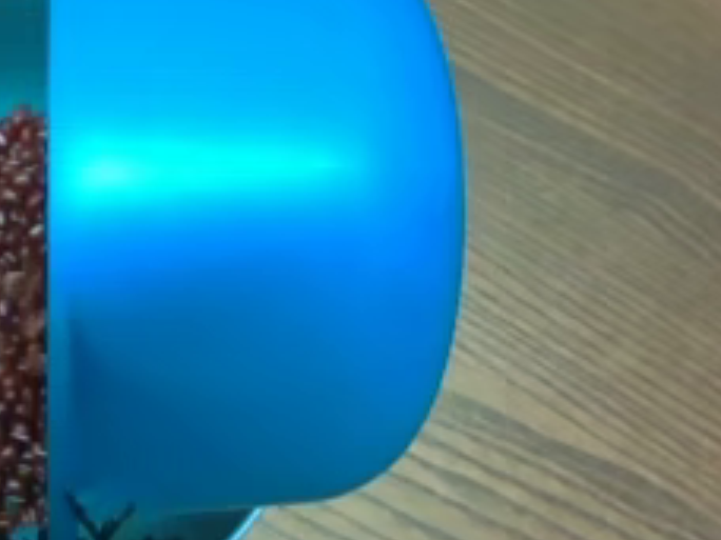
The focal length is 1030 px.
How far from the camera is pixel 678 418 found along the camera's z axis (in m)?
0.40

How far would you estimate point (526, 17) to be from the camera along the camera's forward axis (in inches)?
16.26

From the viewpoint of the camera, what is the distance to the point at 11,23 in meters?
0.27

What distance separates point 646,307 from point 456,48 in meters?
0.12

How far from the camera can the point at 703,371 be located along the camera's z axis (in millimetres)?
402

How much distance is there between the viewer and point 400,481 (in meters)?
0.37

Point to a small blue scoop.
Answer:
[260, 203]

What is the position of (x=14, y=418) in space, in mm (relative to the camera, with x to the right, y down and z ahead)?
(-99, 44, 285)

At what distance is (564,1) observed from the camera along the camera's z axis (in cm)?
41.8

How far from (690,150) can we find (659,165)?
0.01 meters

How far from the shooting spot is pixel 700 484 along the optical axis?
0.39 m

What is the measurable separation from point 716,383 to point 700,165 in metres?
0.08

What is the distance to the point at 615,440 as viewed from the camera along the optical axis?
1.274 ft

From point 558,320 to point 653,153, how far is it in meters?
0.07

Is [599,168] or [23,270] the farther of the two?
[599,168]

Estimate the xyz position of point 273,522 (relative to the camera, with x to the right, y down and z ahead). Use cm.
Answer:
(-3.0, 8.5, 35.2)
